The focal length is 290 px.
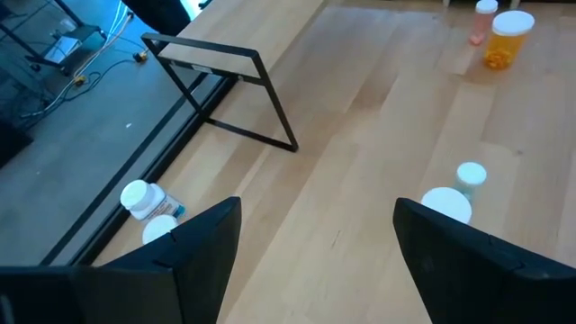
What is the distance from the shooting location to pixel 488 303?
0.200 ft

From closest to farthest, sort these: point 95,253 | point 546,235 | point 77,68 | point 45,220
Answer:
point 546,235
point 95,253
point 45,220
point 77,68

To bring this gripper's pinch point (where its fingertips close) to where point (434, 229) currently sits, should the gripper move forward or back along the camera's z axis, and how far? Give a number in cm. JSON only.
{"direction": "back", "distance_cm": 3.0}

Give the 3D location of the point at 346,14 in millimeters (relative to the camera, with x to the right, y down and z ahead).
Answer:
(116, -313, 605)

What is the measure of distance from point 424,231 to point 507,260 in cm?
2.5

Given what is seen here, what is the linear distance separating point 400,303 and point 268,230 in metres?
0.179

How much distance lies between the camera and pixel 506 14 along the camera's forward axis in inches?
15.47

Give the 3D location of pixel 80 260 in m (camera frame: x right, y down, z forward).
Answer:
(-0.314, 0.144, 0.431)

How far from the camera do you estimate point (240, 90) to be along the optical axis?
0.563 metres

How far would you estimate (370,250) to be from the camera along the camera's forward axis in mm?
345

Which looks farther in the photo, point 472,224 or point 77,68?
point 77,68

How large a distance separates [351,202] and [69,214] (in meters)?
1.941

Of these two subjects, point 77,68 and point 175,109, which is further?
point 77,68

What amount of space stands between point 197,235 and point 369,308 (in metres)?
0.295

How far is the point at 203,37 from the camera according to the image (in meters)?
0.416

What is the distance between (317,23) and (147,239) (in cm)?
52.3

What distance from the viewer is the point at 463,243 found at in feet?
0.224

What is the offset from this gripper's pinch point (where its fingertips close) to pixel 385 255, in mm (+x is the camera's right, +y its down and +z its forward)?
(100, 86, 228)

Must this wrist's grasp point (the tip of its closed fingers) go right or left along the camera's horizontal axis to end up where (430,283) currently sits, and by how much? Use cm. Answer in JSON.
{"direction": "right", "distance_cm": 3.0}

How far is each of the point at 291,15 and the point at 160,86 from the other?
6.797 ft

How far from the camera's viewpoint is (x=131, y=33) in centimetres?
279.1

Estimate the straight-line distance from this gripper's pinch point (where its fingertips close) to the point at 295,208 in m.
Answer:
0.294

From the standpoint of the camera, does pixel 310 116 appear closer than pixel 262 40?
No

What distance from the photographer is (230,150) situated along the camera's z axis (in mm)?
489

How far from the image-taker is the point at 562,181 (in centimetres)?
32.8

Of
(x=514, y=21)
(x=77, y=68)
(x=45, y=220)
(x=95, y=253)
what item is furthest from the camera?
(x=77, y=68)

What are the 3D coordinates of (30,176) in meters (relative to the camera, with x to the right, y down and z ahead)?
(-1.828, 0.086, 2.022)
